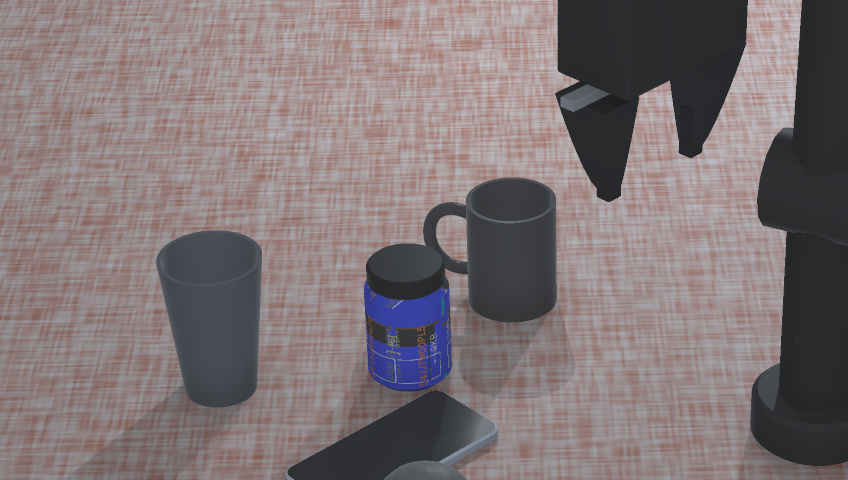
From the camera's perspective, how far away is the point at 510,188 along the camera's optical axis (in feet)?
6.075

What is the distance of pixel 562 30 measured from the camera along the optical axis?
124.5 centimetres

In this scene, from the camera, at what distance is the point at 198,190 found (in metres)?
2.023

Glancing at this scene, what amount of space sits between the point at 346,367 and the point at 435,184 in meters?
0.271

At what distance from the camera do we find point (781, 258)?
190.2cm

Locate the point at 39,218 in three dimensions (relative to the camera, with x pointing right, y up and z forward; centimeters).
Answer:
(-31.3, 1.7, 199.3)

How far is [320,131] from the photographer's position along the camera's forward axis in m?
2.102

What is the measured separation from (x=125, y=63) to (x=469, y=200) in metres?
0.520

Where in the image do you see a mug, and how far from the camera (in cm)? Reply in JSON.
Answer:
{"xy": [505, 248], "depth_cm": 180.5}

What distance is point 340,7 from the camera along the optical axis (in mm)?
2307

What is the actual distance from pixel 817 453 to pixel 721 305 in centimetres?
21.2

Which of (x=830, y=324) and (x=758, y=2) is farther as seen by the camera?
(x=758, y=2)

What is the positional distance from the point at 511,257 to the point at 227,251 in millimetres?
212

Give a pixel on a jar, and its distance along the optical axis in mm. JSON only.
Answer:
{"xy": [407, 317], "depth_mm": 1725}

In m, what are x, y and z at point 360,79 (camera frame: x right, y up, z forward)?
(-0.056, 0.143, 2.181)

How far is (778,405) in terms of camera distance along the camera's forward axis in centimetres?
167.6

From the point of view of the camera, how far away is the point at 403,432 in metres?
1.709

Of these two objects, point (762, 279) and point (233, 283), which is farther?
point (762, 279)

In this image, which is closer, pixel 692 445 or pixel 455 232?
pixel 692 445
